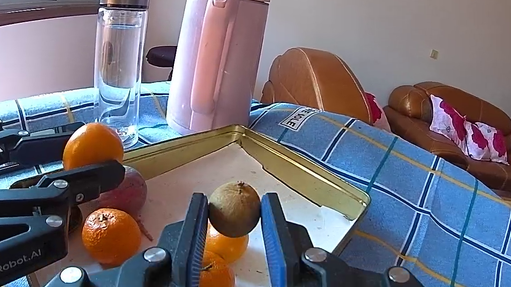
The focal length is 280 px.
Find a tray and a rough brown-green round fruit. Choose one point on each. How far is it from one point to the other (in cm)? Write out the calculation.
Tray: at (184, 166), depth ≈ 31.9 cm
Rough brown-green round fruit: at (234, 205), depth ≈ 11.7 cm
Gap across the image ≈ 5.7 cm
Depth gap = 31.9 − 11.7 = 20.2 cm
Distance = √(gap across the image² + depth gap²) = √(5.7² + 20.2²) = 21.0 cm
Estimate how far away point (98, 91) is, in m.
0.33
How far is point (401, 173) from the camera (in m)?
0.33
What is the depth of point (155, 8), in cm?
229.9
